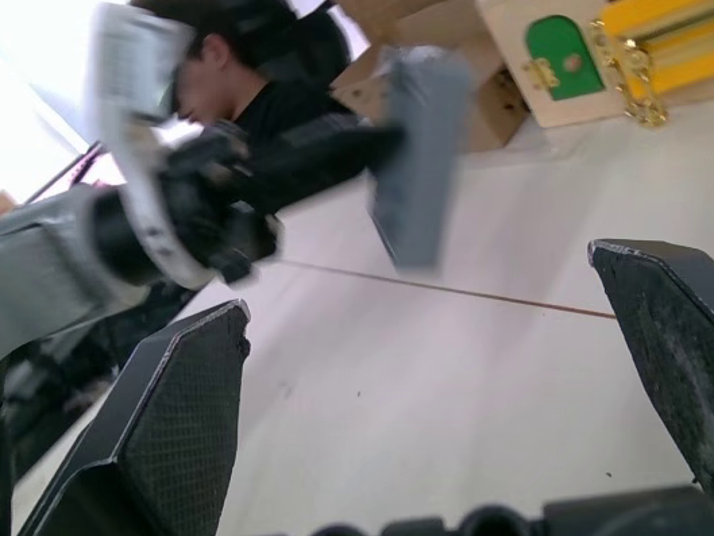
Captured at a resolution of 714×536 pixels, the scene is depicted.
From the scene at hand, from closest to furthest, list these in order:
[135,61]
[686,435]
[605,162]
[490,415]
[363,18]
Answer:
[686,435] < [135,61] < [490,415] < [605,162] < [363,18]

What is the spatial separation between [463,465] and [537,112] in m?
0.328

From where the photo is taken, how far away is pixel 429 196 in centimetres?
22.7

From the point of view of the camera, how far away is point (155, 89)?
0.200 metres

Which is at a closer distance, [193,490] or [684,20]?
[193,490]

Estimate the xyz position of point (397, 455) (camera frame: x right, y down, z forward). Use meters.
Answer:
(0.022, 0.101, 0.287)

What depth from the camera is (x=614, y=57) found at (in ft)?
1.209

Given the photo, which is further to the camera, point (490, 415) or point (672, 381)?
point (490, 415)

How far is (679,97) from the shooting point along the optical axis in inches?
14.99

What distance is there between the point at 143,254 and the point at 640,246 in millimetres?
213

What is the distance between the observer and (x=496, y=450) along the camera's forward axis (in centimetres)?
26.0

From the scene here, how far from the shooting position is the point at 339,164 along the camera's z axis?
229 mm

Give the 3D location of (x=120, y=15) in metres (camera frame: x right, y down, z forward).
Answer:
(-0.085, -0.091, 0.189)

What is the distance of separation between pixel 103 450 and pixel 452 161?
0.186 meters

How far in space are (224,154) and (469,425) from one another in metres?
0.183

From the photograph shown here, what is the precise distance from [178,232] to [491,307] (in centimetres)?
20.0

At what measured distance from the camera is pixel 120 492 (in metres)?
0.065

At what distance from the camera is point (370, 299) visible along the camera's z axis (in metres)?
0.414

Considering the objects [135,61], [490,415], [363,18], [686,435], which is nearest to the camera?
[686,435]

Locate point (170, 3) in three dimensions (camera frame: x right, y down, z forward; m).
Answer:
(-0.305, -0.433, 0.854)

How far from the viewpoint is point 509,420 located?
0.269m

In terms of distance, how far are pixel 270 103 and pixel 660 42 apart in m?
0.683

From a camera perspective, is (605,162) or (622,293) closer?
(622,293)
